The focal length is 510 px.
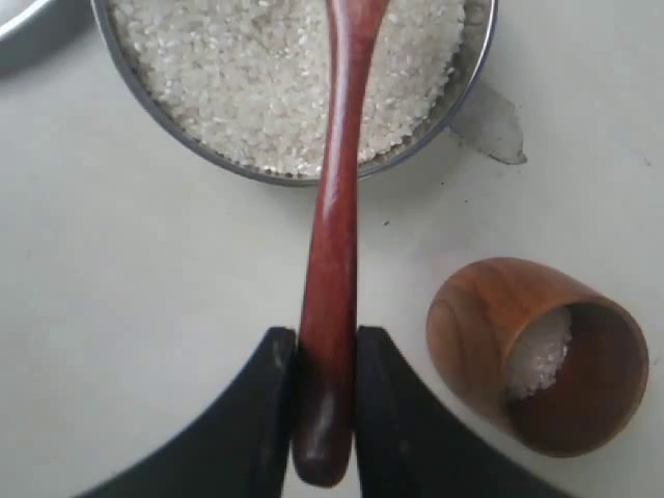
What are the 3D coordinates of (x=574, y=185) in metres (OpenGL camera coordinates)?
(0.131, 0.023, -0.277)

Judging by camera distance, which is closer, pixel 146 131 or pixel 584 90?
pixel 146 131

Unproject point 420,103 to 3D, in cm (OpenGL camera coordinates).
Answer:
(3.5, 4.8, -19.7)

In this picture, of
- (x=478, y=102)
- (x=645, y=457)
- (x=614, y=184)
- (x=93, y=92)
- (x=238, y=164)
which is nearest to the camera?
(x=238, y=164)

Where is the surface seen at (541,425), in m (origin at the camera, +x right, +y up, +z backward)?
(0.091, -0.085, -0.223)

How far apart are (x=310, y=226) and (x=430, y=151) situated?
0.07m

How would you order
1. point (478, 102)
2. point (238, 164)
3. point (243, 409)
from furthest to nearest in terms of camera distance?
point (478, 102) → point (238, 164) → point (243, 409)

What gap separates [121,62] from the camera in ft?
0.53

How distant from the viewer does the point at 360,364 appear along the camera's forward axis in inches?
3.94

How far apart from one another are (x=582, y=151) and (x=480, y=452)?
0.807 ft

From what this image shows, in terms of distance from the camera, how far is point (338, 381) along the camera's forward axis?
10.7cm

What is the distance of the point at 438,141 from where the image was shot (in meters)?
0.26

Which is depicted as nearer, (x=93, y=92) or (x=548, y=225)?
(x=93, y=92)

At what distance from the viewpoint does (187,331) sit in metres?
0.24

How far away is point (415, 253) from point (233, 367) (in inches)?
4.20

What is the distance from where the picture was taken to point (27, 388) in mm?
231

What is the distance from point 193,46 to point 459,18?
0.10 m

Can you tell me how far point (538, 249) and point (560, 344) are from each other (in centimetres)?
5.5

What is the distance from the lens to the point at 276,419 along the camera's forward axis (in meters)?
0.08

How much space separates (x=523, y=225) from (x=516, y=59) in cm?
8.5

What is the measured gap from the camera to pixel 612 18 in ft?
0.89

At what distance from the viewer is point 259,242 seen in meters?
0.24

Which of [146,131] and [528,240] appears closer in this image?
[146,131]
